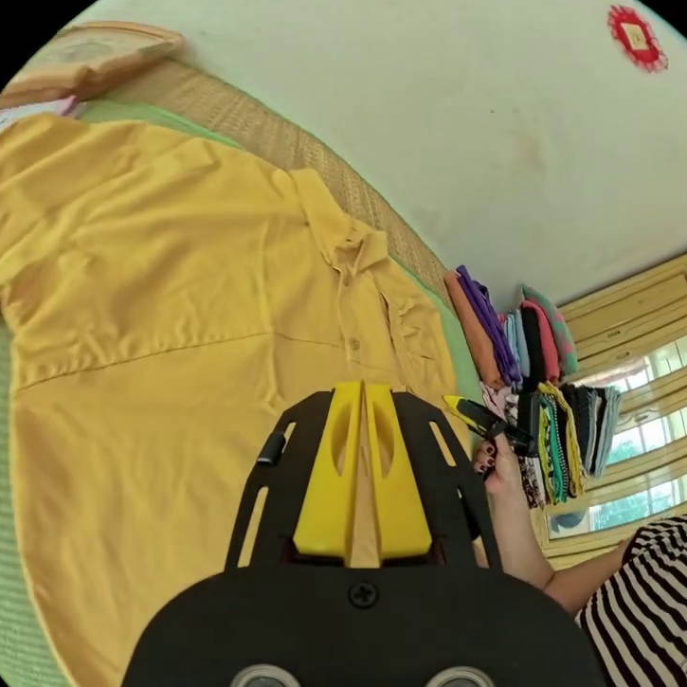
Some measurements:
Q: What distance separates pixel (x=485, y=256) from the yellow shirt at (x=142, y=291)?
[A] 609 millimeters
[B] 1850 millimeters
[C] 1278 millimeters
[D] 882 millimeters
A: C
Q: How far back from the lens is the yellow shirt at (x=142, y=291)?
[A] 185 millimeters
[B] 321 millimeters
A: A
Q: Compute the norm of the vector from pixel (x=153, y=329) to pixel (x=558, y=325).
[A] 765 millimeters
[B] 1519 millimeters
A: B
